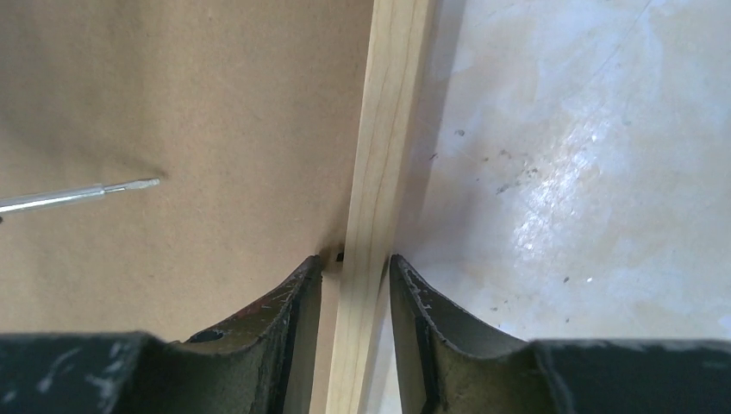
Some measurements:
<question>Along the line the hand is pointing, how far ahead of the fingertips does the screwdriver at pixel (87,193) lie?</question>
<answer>That'd be 1.4 in.</answer>
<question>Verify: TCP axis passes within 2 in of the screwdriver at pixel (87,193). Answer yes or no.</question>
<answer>no</answer>
